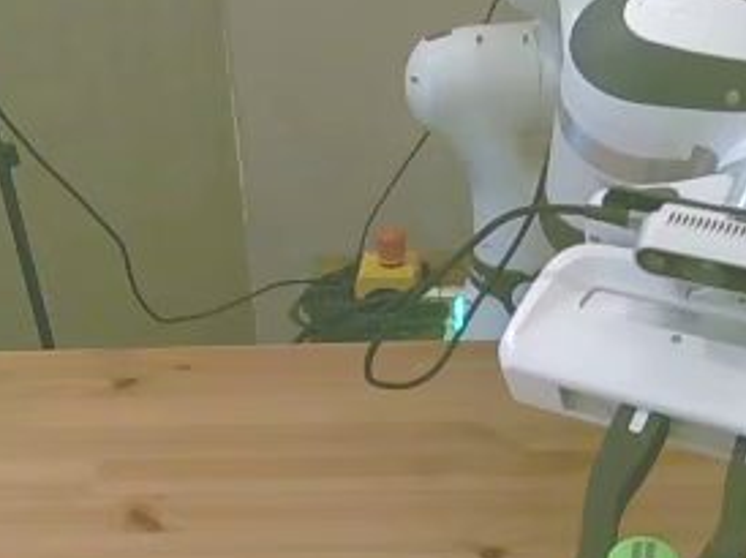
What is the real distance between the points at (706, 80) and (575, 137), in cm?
7.5
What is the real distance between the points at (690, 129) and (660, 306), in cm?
8.8
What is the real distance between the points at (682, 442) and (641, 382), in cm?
3.6
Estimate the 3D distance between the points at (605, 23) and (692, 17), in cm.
4.0
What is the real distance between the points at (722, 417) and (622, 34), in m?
0.190
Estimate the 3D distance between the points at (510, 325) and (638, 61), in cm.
13.5
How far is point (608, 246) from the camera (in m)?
0.502
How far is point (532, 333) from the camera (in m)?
0.500
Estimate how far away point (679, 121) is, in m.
0.501
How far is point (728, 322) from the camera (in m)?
0.475
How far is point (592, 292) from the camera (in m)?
0.506
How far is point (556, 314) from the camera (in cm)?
50.2
